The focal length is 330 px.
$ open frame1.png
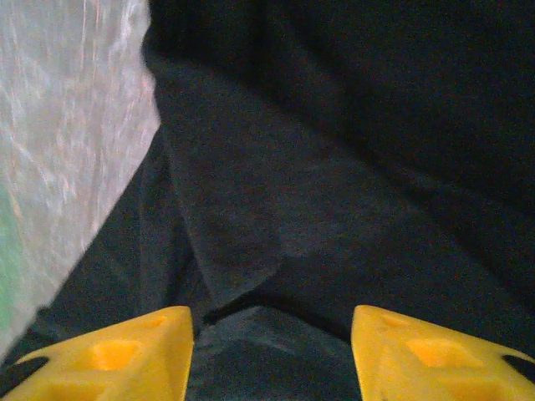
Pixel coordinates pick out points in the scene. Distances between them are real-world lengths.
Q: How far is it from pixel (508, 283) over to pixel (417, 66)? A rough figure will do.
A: about 84 millimeters
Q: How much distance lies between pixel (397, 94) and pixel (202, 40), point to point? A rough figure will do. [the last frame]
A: about 80 millimeters
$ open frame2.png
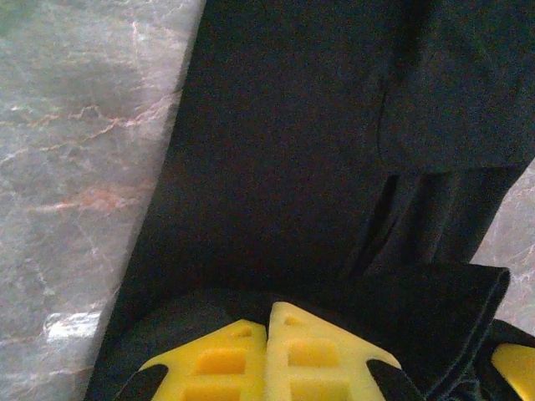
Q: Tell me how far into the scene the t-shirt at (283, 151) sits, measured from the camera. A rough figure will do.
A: about 161 millimeters
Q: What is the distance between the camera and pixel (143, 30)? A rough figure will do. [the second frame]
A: about 127 millimeters
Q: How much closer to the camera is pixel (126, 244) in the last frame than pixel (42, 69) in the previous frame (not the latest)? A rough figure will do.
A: 55 millimeters
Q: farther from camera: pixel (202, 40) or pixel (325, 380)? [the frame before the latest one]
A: pixel (325, 380)
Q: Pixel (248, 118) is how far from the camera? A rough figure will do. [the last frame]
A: about 149 millimeters
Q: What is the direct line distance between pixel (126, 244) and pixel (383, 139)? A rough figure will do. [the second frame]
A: about 141 millimeters
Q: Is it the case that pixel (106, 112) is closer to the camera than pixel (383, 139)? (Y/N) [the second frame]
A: Y
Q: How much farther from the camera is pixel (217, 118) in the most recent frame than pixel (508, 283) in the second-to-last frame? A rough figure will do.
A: 27 millimeters
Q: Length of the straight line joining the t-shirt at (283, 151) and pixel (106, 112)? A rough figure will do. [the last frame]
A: about 79 millimeters
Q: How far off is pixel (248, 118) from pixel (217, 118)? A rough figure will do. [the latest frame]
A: about 14 millimeters
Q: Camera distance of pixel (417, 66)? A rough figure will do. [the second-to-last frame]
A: about 109 millimeters
